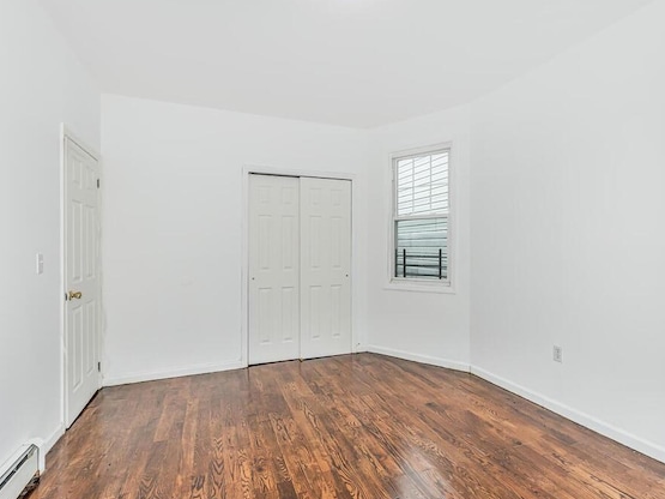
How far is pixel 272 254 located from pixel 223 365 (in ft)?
3.95

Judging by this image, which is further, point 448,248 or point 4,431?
point 448,248

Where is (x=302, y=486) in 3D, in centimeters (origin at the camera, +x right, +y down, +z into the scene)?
(-15, 120, 186)

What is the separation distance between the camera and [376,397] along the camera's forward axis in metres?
2.97

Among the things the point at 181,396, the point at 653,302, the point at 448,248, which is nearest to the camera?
the point at 653,302

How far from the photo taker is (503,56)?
270cm

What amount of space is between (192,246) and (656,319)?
11.8 ft

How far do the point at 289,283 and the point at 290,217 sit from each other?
71cm

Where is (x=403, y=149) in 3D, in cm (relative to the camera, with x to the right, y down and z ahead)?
(78, -109, 402)

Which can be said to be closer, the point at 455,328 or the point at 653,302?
the point at 653,302

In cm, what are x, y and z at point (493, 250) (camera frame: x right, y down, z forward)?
(145, 1, 328)

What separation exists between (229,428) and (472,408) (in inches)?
69.5

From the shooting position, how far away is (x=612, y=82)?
230 centimetres

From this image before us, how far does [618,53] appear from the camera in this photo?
2.25 metres

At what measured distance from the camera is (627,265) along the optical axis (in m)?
2.21

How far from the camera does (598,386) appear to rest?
237cm

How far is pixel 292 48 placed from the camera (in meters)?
2.62

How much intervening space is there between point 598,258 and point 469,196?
138cm

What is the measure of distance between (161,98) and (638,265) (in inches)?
155

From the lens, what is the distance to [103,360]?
10.9ft

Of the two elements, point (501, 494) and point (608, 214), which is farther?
point (608, 214)

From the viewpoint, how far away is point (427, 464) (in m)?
2.01

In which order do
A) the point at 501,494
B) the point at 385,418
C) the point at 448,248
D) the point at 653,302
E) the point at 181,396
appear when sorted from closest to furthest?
the point at 501,494 < the point at 653,302 < the point at 385,418 < the point at 181,396 < the point at 448,248
